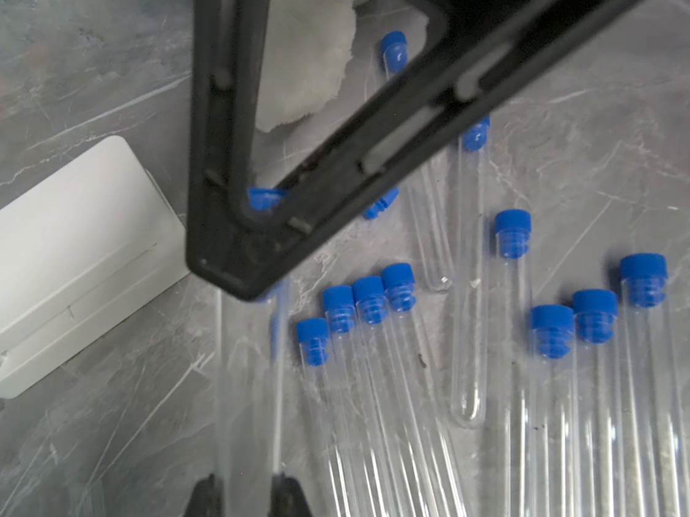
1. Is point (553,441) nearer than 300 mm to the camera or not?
Yep
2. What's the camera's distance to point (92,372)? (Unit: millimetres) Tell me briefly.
Point (92,372) lies at roughly 206 mm from the camera.
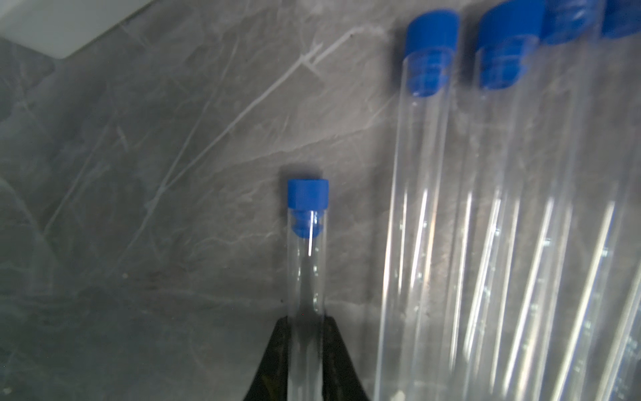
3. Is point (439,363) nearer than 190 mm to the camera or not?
Yep
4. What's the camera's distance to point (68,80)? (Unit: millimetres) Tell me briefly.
Point (68,80) lies at roughly 103 mm from the camera.
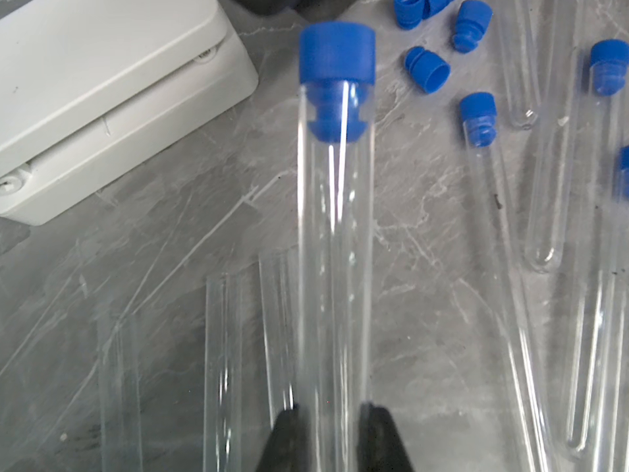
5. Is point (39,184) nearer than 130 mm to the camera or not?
Nope
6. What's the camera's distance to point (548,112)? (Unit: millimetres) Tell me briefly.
Point (548,112) lies at roughly 191 mm from the camera.
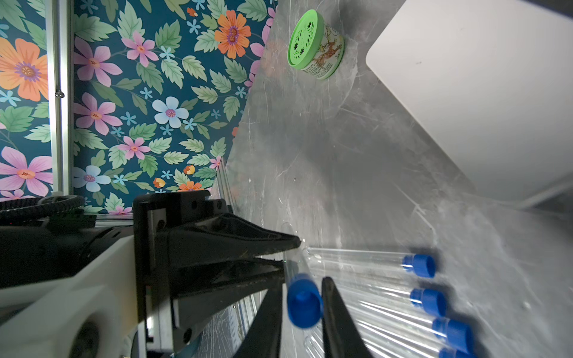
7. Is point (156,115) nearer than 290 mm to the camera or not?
Nope
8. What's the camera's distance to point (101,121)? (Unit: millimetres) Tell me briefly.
Point (101,121) lies at roughly 551 mm from the camera.
